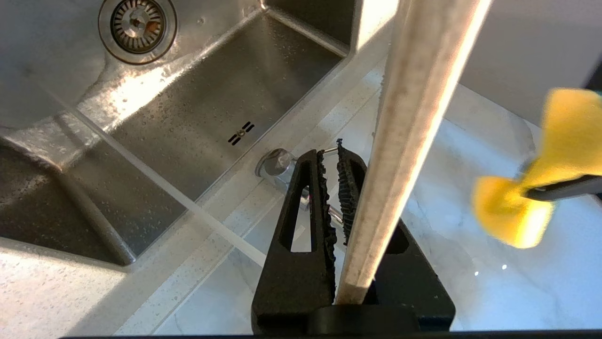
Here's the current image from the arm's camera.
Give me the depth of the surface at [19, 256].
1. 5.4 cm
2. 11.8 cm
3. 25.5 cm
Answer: 3
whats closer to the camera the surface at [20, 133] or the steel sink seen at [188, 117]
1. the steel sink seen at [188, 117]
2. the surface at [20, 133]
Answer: 2
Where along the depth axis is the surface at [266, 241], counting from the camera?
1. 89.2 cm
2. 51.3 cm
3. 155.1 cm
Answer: 2
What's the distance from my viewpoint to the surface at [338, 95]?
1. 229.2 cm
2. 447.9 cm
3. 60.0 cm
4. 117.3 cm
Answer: 3
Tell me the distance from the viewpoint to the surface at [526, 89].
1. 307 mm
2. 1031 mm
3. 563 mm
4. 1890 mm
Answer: 3
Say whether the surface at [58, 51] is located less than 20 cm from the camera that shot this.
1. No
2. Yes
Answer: 1
